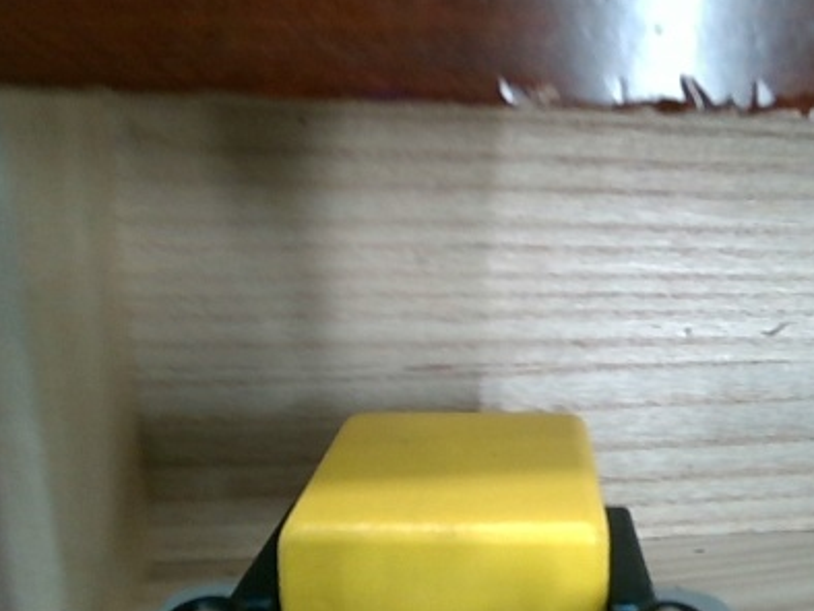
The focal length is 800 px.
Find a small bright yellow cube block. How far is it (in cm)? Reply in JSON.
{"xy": [445, 539], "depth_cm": 11.7}
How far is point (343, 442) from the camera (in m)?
0.147
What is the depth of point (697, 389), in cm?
22.8
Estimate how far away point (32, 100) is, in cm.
15.5
